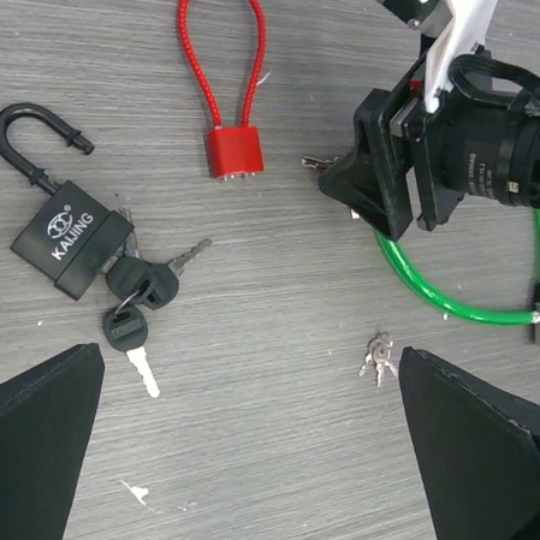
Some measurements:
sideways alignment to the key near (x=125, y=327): left by 8.1 cm
